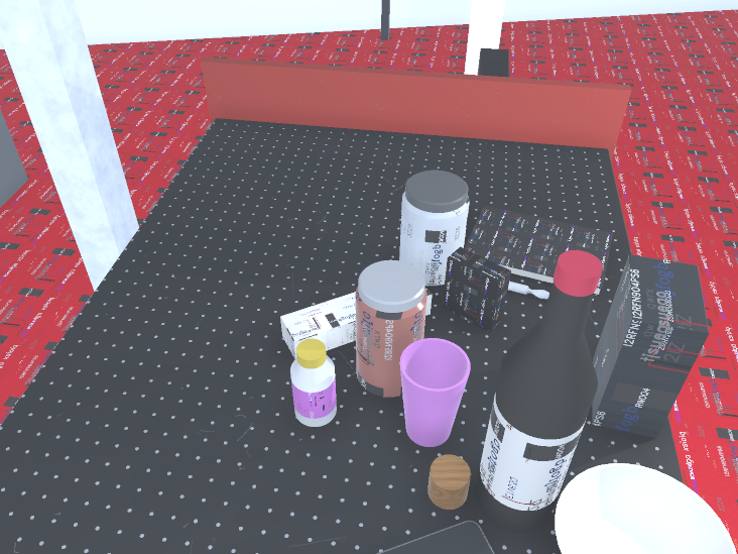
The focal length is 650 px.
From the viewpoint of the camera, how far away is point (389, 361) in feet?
2.283

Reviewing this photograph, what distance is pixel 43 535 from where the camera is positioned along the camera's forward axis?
2.019 ft

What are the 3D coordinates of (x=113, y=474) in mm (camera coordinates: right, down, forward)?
(-262, 203, 665)

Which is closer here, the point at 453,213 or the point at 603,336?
the point at 603,336

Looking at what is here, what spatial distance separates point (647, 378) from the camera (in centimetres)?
65.1

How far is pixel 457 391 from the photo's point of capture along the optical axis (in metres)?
0.626

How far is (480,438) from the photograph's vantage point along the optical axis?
70.1 cm

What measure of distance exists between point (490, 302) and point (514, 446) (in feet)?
0.889

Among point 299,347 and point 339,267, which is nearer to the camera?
point 299,347

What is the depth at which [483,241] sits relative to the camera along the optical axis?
3.077 ft

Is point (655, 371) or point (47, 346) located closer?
point (655, 371)

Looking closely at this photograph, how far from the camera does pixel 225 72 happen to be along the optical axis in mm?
1178

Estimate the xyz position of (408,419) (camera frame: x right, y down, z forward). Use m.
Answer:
(0.041, 0.147, 0.676)

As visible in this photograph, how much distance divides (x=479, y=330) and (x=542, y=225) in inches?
9.25

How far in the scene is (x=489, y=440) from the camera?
1.904 feet

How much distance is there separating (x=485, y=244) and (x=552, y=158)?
29.8 centimetres

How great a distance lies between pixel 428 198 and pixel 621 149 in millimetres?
2140
